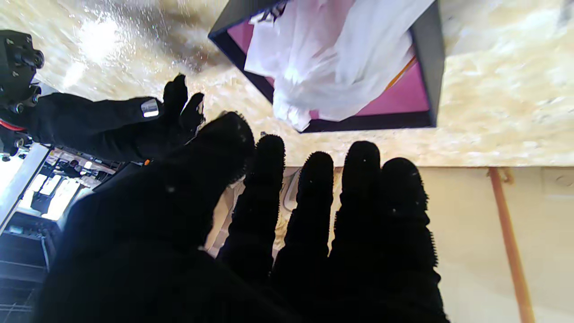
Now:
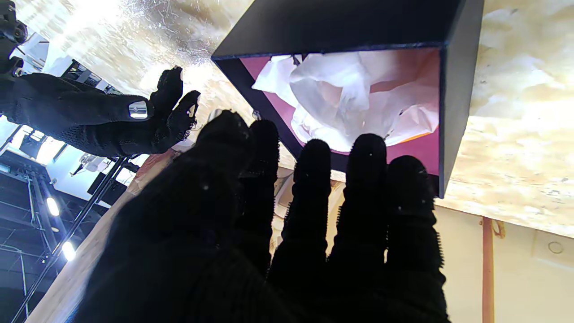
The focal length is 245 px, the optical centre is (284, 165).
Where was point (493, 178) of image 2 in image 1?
[485, 118]
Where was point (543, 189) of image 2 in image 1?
[533, 117]
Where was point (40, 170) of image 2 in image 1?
[51, 226]
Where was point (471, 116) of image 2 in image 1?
[448, 57]
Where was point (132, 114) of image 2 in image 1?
[144, 113]
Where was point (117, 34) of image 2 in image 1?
[116, 61]
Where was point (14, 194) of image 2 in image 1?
[29, 254]
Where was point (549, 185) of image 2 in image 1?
[537, 112]
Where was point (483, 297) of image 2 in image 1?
[505, 243]
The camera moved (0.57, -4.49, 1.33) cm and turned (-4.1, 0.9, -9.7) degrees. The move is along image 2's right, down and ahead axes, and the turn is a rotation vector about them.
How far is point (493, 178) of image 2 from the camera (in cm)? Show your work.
Match in image 1: (485, 118)
Lens distortion: small
Without the rotation = (485, 118) rotated by (4.1, -0.9, 9.7) degrees = (487, 135)
Shift in y = 135 - 178 = -43 px
Pixels from centre = 135 - 165 = -30 px
Depth = (focal length * move down - pixels from centre * move ahead) / shift = (245 * (-4.49) - (-30) * 1.33) / (-43) = (-1100.05 - (-39.9)) / (-43) = -1060.15 / (-43) = 24.7 cm
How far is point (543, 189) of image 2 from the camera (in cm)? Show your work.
Match in image 1: (533, 117)
Lens distortion: small
Without the rotation = (533, 117) rotated by (4.1, -0.9, 9.7) degrees = (534, 142)
Shift in y = 142 - 189 = -47 px
Pixels from centre = 142 - 165 = -23 px
Depth = (focal length * move down - pixels from centre * move ahead) / shift = (245 * (-4.49) - (-23) * 1.33) / (-47) = (-1100.05 - (-30.59)) / (-47) = -1069.46 / (-47) = 22.8 cm
